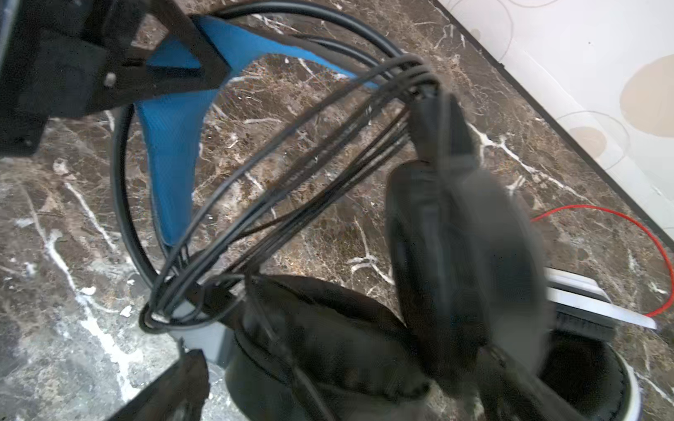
closest to cam between the point at x=581, y=101 and the black headphones near x=171, y=159?
Answer:
the black headphones near x=171, y=159
is the point at x=34, y=106 further away than 60 mm from cam
Answer:
yep
Give me the range from the camera to the point at x=509, y=376. A rough figure will do.
Answer:
78 mm
Which would the camera see as farther away: the point at x=95, y=168 or the point at x=654, y=184?
Answer:
the point at x=654, y=184
Say the depth of the point at x=648, y=266. A rough figure will do.
Answer:
372 mm
Kindly provide the distance between the black headphones near x=171, y=159 and the point at x=509, y=376. A rough figure will do.
Answer:
169 mm
